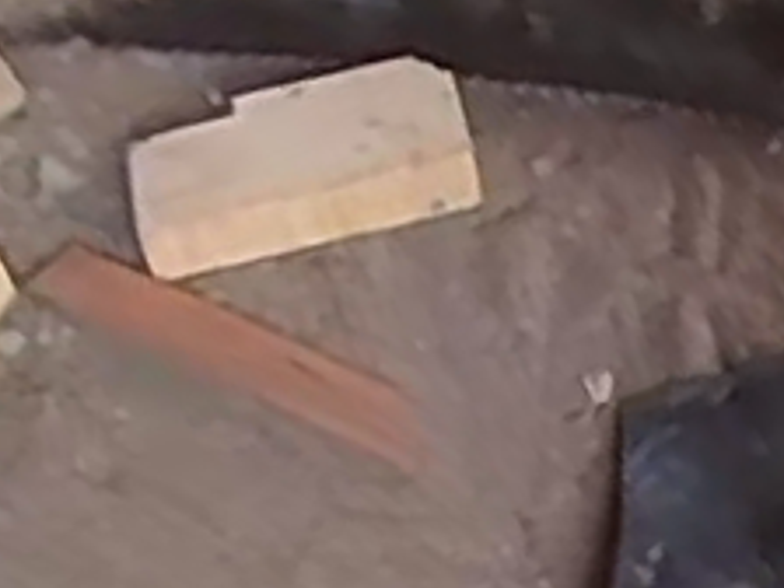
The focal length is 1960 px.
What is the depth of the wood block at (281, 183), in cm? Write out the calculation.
Opposite edges: (131, 208), (469, 124)
True span ≈ 11.1 cm
Apparent span = √((469 − 131)² + (208 − 124)²) = 348 px
Depth = focal length × true span / apparent span = 1960 × 11.1 / 348 = 62.5 cm
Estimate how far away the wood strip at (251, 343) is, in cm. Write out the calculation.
Opposite edges: (37, 268), (425, 448)
True span ≈ 12.8 cm
Apparent span = √((425 − 37)² + (448 − 268)²) = 428 px
Depth = focal length × true span / apparent span = 1960 × 12.8 / 428 = 58.6 cm
